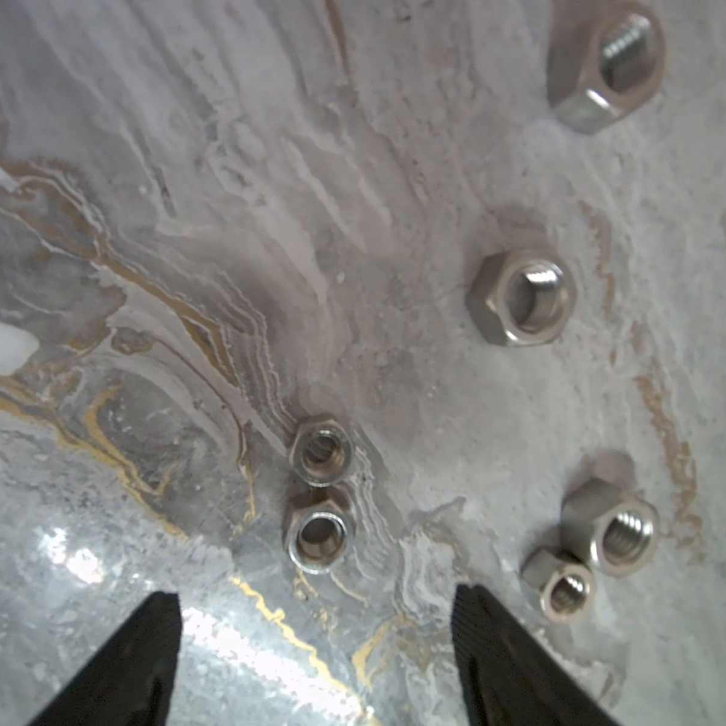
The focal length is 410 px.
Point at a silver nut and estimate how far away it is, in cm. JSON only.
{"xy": [523, 296], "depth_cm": 11.6}
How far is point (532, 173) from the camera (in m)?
0.11
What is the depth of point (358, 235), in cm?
10.9
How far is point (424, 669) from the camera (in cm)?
13.0
